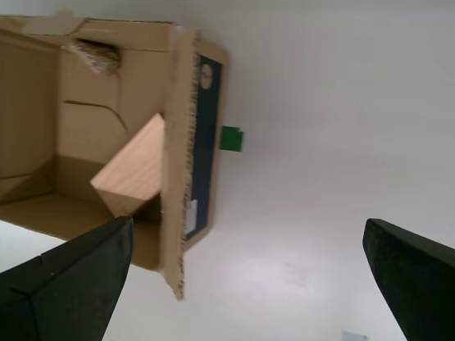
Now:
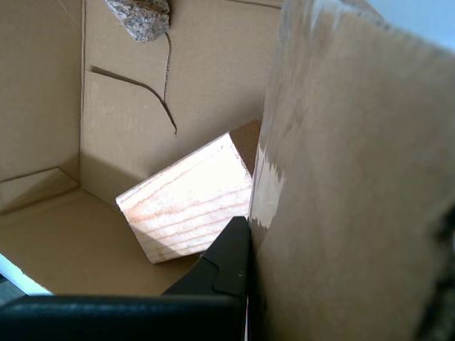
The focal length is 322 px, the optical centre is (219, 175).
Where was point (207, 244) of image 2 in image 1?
[154, 189]
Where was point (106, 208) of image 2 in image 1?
[79, 200]
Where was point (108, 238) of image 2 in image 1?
[84, 212]
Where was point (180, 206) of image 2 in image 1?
[135, 168]
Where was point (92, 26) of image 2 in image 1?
[65, 74]
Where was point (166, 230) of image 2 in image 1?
[128, 190]
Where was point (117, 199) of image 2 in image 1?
[91, 181]
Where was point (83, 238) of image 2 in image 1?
[66, 213]
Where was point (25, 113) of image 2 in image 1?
[19, 131]
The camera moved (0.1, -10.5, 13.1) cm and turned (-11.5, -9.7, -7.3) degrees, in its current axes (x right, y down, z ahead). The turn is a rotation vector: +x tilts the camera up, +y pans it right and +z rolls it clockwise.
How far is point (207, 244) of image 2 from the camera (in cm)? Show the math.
Same point in image 1: (154, 189)
Lens distortion: small
Corrected for the turn = (154, 189) rotated by (11.5, 9.7, 7.3) degrees = (212, 119)
Shift in y = 119 - 244 = -125 px
Pixels from centre = 119 - 175 = -56 px
Depth = (focal length · move down - pixels from centre · move ahead) / shift = (322 · (-10.5) - (-56) · 13.1) / (-125) = (-3381 - (-733.6)) / (-125) = -2647.4 / (-125) = 21.2 cm
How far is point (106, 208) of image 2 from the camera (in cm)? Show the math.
Same point in image 1: (79, 200)
Lens distortion: small
Corrected for the turn = (79, 200) rotated by (11.5, 9.7, 7.3) degrees = (141, 122)
Shift in y = 122 - 208 = -86 px
Pixels from centre = 122 - 175 = -53 px
Depth = (focal length · move down - pixels from centre · move ahead) / shift = (322 · (-10.5) - (-53) · 13.1) / (-86) = (-3381 - (-694.3)) / (-86) = -2686.7 / (-86) = 31.2 cm
